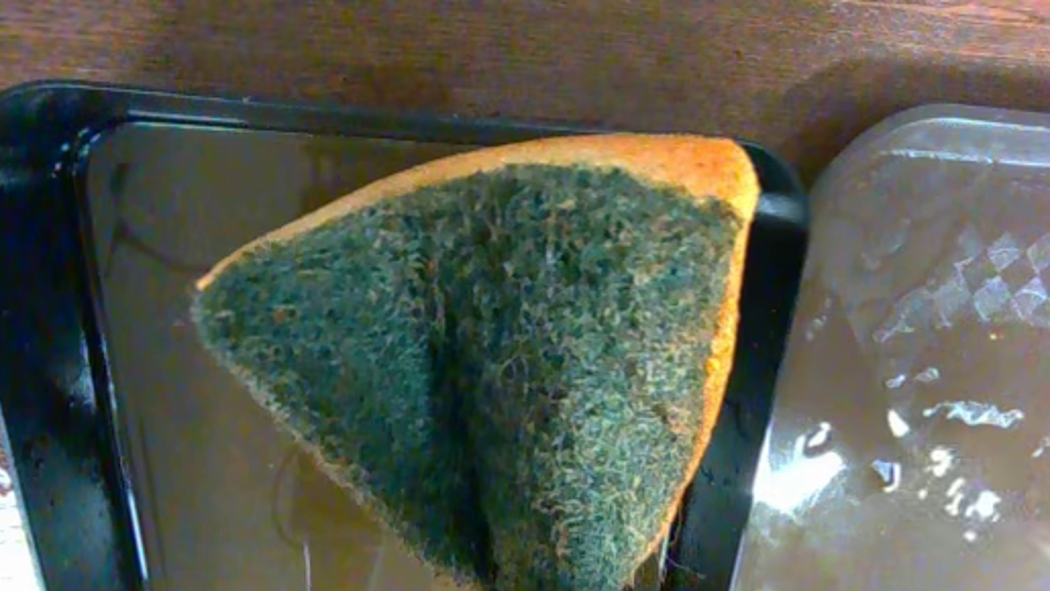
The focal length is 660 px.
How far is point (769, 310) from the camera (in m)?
0.18
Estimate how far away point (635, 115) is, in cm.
19.2
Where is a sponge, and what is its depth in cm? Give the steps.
Position in the image: (476, 325)
Edge pixels: (376, 512), (749, 163)
Apparent span = √((749 - 376)² + (512 - 163)²) = 511 px
Real span ≈ 6.2 cm
Distance = focal length · real span / apparent span = 660 · 6.2 / 511 = 8.0 cm
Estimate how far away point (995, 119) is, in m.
0.21
